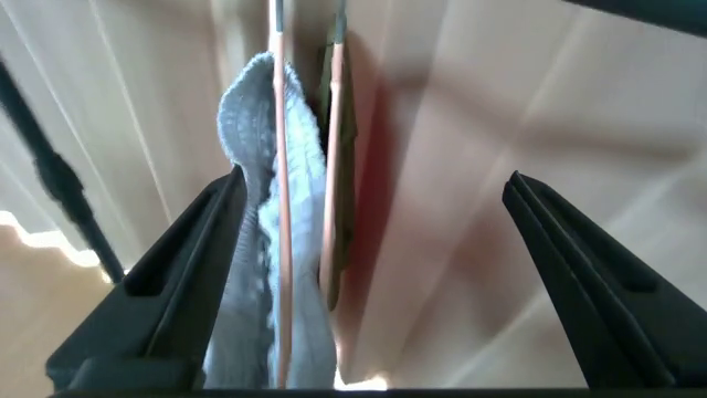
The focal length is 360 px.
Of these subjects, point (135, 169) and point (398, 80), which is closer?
point (398, 80)

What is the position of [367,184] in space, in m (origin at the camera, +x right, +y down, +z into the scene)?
(0.017, -0.021, 0.452)

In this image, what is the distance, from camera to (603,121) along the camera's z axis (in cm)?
29.9

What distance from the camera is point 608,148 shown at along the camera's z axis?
31.5cm

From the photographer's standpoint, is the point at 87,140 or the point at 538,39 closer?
the point at 538,39

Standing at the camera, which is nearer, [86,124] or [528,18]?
[528,18]

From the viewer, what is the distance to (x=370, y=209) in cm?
47.9

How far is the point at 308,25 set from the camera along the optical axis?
33.5cm

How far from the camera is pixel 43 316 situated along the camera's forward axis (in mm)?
1041

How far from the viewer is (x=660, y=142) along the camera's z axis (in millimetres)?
295

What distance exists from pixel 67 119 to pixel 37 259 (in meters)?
0.793

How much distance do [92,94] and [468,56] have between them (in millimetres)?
542

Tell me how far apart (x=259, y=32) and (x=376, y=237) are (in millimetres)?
296

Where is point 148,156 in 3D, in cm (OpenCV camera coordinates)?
(-34.4, -7.5, 60.3)

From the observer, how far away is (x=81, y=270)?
1148 mm

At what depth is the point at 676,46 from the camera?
0.811 feet

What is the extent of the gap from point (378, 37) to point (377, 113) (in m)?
0.076

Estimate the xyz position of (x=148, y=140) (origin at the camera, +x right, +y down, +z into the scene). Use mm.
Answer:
(-325, -96, 569)

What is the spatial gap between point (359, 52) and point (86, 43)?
0.377m

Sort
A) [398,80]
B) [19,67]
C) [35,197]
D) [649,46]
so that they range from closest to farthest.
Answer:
1. [649,46]
2. [398,80]
3. [19,67]
4. [35,197]

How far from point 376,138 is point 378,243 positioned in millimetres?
178

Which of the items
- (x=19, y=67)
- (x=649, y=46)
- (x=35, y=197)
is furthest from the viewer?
(x=35, y=197)

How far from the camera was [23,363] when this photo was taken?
97.5cm
